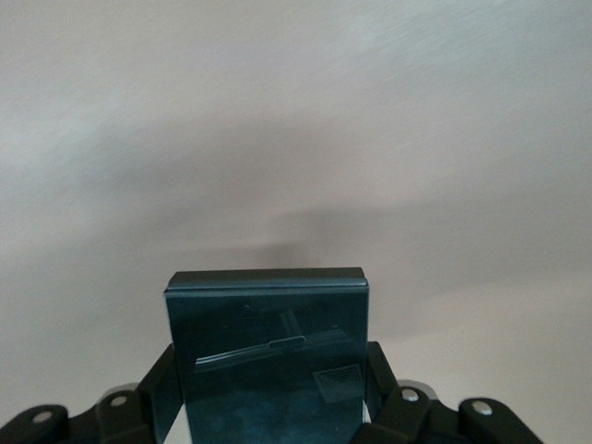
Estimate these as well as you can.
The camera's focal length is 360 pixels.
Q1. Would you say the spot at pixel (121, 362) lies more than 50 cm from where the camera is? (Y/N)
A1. N

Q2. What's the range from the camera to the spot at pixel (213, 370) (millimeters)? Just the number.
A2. 138

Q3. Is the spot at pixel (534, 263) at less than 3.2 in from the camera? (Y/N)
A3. N

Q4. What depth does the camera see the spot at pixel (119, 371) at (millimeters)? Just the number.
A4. 225

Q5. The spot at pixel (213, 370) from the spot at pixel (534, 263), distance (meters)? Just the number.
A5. 0.180

